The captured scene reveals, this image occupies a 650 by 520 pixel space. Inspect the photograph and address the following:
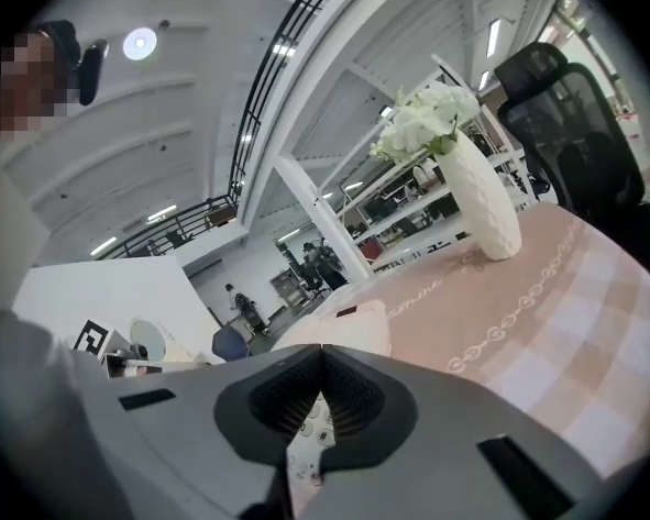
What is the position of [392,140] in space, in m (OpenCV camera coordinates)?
(0.083, -0.148, 0.171)

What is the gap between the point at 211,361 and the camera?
1650mm

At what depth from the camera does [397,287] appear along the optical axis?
1.152ft

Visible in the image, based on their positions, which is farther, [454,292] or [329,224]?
[329,224]

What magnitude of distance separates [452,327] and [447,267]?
0.511ft

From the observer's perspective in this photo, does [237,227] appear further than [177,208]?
No

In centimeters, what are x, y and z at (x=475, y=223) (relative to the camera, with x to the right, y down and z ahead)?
(21.7, -5.3, 18.8)

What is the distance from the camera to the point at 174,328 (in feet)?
5.11

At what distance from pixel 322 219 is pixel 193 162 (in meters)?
6.00

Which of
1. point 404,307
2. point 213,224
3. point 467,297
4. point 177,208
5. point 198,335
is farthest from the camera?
point 177,208

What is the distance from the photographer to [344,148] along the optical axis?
11.327ft

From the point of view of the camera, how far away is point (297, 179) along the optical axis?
2088 mm

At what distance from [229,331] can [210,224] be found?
10.840 feet

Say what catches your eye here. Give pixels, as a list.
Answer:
- telephone (343, 330)

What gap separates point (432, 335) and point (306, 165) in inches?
139.53

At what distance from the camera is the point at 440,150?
0.17 meters

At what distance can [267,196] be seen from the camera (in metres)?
3.04

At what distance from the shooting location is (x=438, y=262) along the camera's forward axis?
0.32 metres
